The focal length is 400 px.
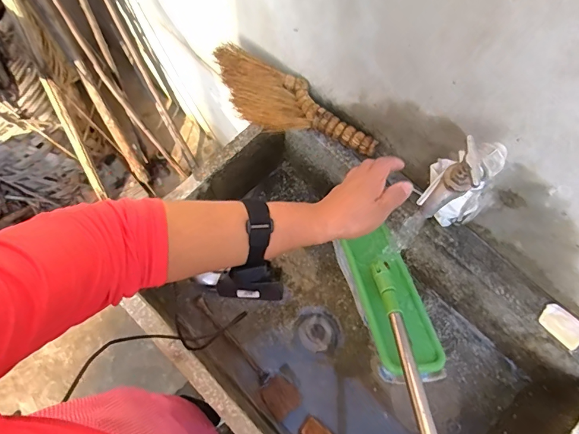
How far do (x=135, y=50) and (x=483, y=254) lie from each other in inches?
52.47

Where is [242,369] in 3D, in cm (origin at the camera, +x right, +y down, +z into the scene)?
(-9.5, 31.0, 81.6)

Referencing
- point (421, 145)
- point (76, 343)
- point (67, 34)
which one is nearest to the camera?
point (421, 145)

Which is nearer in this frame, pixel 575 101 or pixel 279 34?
pixel 575 101

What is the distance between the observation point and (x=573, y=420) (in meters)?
0.60

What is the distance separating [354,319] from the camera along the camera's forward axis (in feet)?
2.79

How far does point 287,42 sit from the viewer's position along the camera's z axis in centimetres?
72.7

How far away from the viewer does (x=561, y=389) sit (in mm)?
701

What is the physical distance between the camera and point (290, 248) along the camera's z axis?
433 mm

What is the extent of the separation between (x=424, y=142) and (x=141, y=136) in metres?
1.25

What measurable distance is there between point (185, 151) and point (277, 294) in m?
1.31

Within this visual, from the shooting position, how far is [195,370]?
63.4 cm

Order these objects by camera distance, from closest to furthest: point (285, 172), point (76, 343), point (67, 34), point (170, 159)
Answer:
point (285, 172) → point (67, 34) → point (76, 343) → point (170, 159)

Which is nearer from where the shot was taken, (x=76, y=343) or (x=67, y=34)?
(x=67, y=34)

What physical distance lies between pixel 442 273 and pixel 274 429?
442 millimetres

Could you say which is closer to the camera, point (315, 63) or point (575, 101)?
point (575, 101)

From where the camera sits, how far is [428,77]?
533 millimetres

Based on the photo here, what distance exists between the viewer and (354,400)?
0.81 m

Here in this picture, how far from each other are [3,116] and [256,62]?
0.82 metres

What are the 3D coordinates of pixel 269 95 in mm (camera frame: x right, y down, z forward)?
(-37, -231, 763)

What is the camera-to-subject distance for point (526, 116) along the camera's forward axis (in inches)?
18.18

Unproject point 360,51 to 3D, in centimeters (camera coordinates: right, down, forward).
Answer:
(10.8, -25.0, 60.5)

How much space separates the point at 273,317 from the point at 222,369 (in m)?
0.14
